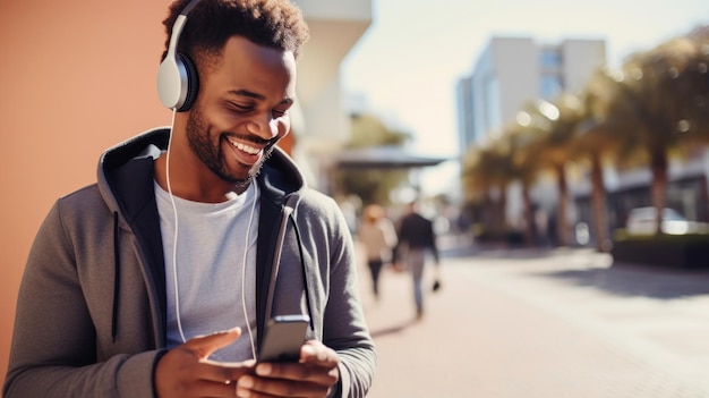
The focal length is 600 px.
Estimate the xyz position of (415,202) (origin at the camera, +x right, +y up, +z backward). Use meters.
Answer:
(1.05, -0.06, -10.48)

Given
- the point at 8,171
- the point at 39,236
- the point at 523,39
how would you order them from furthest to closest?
the point at 523,39
the point at 8,171
the point at 39,236

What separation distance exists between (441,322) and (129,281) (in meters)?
8.36

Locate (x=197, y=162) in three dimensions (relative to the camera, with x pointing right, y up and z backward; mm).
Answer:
(-423, 98, -1630)

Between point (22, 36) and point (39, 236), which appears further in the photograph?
point (22, 36)

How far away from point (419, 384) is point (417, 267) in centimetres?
410

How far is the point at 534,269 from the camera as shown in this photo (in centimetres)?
1877

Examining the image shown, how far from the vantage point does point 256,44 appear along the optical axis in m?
1.48

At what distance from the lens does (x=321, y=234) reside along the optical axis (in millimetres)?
1755

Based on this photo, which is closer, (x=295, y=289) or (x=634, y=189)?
(x=295, y=289)

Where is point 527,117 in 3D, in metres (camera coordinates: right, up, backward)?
(9.19, 4.34, -32.12)

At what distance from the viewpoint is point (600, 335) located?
7895 millimetres

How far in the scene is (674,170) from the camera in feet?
116

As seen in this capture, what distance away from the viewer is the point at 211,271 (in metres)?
1.58

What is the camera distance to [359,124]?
1827 inches

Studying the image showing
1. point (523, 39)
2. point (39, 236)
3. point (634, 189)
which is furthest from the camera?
point (523, 39)

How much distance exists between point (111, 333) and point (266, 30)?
2.73 ft

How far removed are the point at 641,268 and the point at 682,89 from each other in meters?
4.98

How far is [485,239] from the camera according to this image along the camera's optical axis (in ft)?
124

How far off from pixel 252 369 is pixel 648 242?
1773cm

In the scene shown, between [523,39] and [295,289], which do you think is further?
[523,39]

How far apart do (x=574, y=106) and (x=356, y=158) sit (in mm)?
10900

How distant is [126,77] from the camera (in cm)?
282
